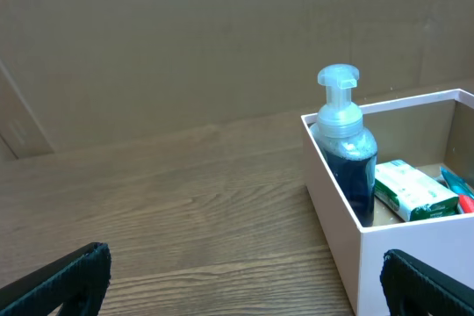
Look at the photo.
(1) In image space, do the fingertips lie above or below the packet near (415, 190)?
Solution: Below.
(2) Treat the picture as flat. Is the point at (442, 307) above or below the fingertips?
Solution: Below.
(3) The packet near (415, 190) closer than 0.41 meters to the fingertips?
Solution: Yep.
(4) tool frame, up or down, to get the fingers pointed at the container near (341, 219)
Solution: Down.
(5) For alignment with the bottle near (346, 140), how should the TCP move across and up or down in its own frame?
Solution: Right by 0.093 meters and down by 0.027 meters.
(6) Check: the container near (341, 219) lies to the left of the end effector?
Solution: Nope.
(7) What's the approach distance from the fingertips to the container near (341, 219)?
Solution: 0.106 meters.
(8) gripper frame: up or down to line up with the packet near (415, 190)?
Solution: Down.
